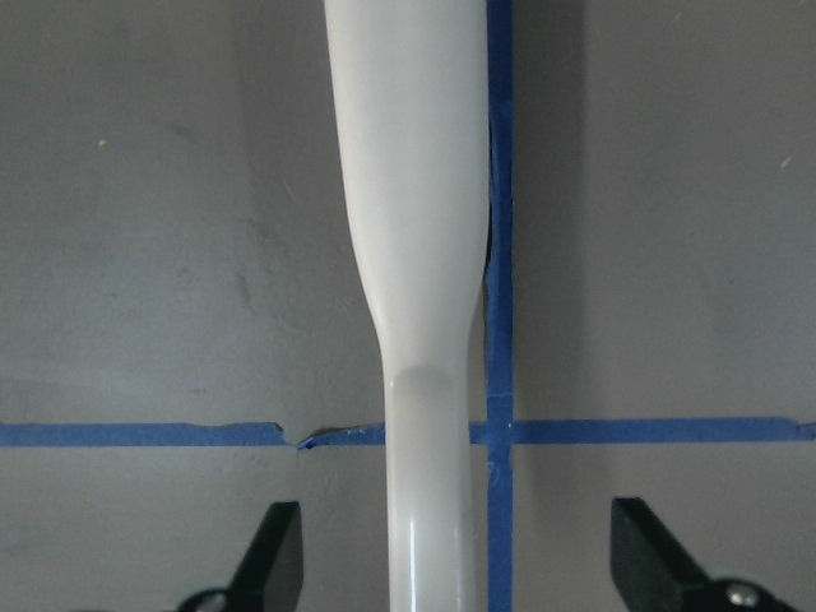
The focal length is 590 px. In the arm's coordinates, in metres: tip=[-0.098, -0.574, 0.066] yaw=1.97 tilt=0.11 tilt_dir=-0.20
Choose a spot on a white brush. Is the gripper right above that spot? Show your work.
White brush: pixel (409, 58)
Where the gripper would land: (454, 521)
Error right in the image ~ -0.010 m
Error up in the image ~ 0.119 m
Image right, in the arm's axes = (cos(yaw), sin(yaw)) = (cos(1.97), sin(1.97)) = (-0.389, 0.921)
Image up, in the arm's axes = (-sin(yaw), cos(yaw)) = (-0.921, -0.389)
Move = error right * image right + error up * image up = -0.010 * (-0.389, 0.921) + 0.119 * (-0.921, -0.389) = (-0.106, -0.056) m
Target = tip + move = (-0.098, -0.574) + (-0.106, -0.056) = (-0.204, -0.630) m
Length of the move = sqrt((-0.106)**2 + (-0.056)**2) = 0.120 m
Lined up (within 0.02 m)? 0.120 >= 0.02, so no
